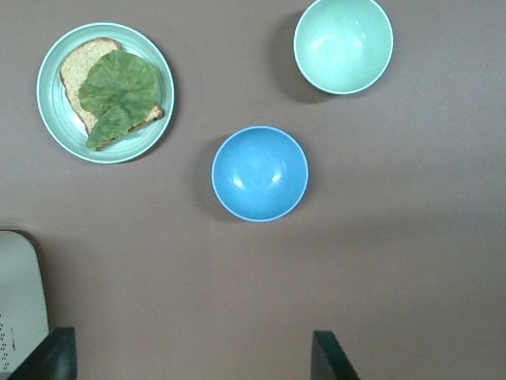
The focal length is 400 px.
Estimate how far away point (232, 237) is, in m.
0.633
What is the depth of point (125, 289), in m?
0.643
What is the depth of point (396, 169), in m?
0.617
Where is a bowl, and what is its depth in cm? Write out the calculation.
Position in the image: (344, 33)
Opposite edges: (294, 42), (392, 42)
Apparent size = 392 - 294 = 98 px
Real size ≈ 13.2 cm
Depth = focal length × real size / apparent size = 400 × 13.2 / 98 = 53.9 cm
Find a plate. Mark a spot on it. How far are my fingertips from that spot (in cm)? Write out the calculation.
Where the fingertips would meet: at (194, 352), depth ≈ 16.4 cm
Plate: at (63, 123), depth ≈ 59.4 cm
Ahead = object depth - fingertip depth = 59.4 - 16.4 = 43.0 cm
Right of the fingertips ≈ -22.1 cm
Down from the fingertips ≈ -17.7 cm
Distance = √(ahead² + right² + down²) = √(43.0² + (-22.1)² + (-17.7)²) = 51.5 cm
